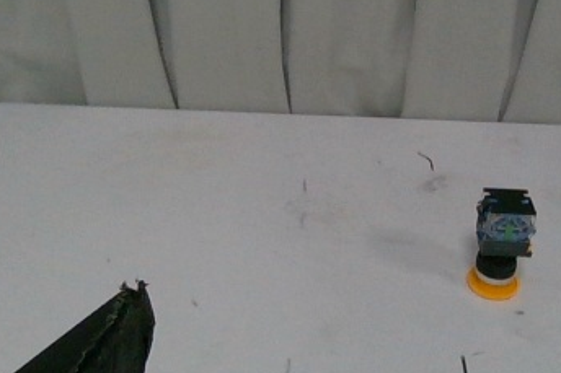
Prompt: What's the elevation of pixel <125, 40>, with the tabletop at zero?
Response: 3.4 inches.

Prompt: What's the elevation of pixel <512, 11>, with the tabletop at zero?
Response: 5.2 inches.

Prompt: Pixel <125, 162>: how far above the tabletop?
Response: 0.0 inches.

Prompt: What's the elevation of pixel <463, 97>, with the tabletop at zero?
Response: 1.3 inches.

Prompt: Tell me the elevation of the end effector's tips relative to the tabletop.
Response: 10.2 inches.

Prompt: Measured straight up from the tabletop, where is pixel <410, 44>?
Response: 3.6 inches.

